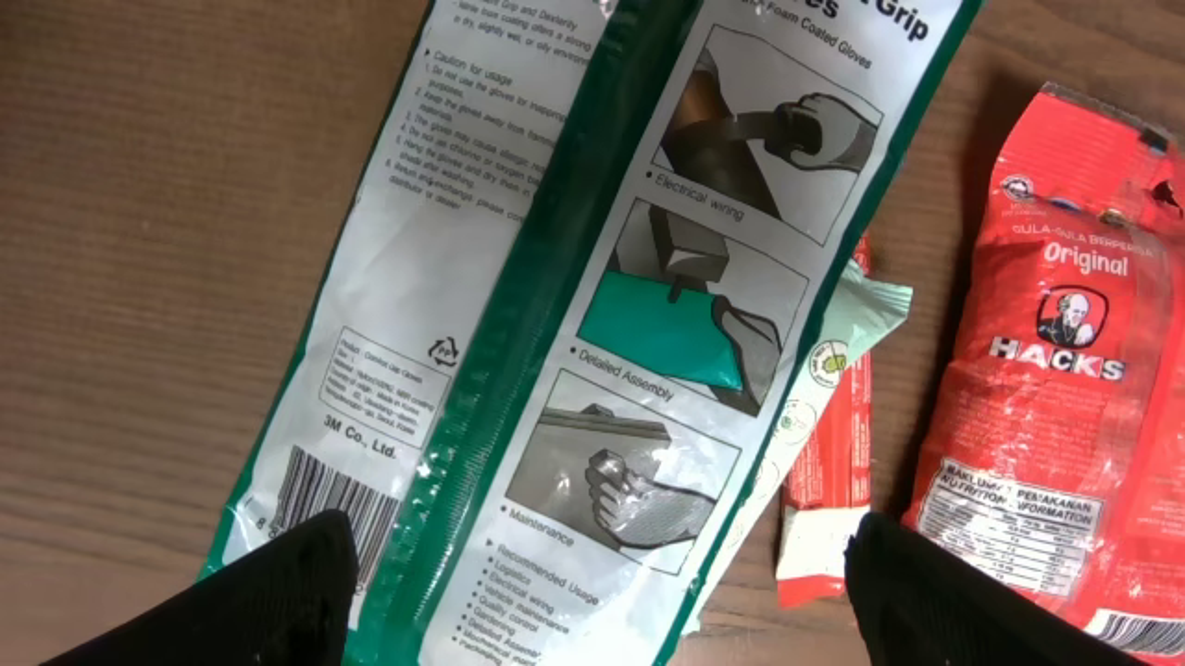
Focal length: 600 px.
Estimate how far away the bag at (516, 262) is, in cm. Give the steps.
Physical size: about 12.5 cm
Edges: (360, 189), (785, 389)
Apparent size = sqrt((785 - 360)^2 + (389 - 189)^2) = 470 px
Depth = focal length * physical size / apparent size = 600 * 12.5 / 470 = 16.0 cm
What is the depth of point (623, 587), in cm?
15.4
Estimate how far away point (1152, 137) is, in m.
0.172
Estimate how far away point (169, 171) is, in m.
0.172
